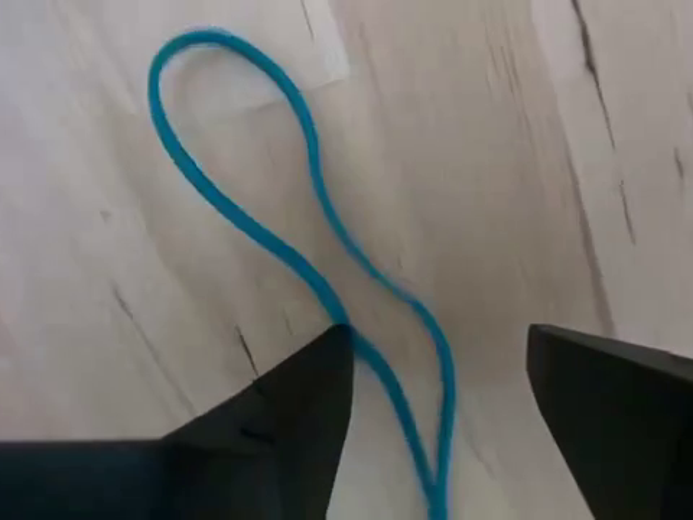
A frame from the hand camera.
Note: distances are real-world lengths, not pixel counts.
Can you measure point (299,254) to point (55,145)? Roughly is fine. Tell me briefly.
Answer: About 5 cm, straight-line.
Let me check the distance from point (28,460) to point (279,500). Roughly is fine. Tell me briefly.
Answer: Roughly 3 cm in a straight line.
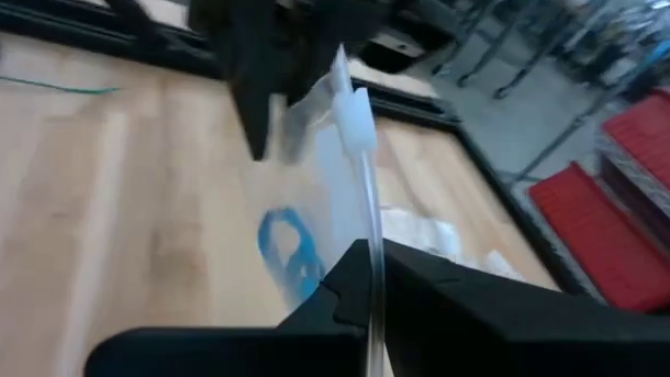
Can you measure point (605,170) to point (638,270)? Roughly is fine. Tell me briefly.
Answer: About 37 cm, straight-line.
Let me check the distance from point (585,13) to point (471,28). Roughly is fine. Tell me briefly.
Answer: Roughly 109 cm in a straight line.
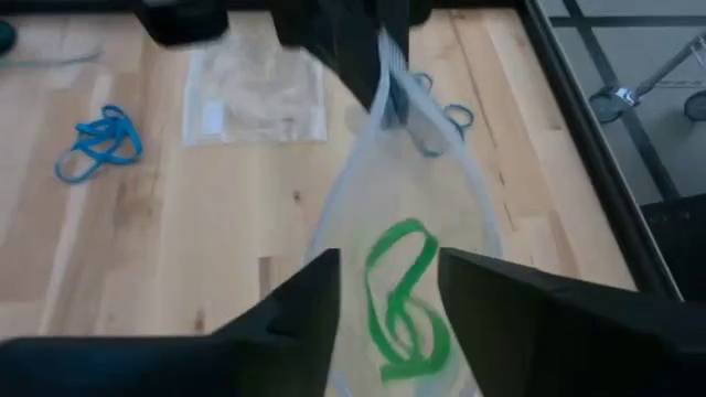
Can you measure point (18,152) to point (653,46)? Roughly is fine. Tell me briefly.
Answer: About 216 cm, straight-line.
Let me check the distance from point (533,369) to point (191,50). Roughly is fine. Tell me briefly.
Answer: Roughly 48 cm in a straight line.
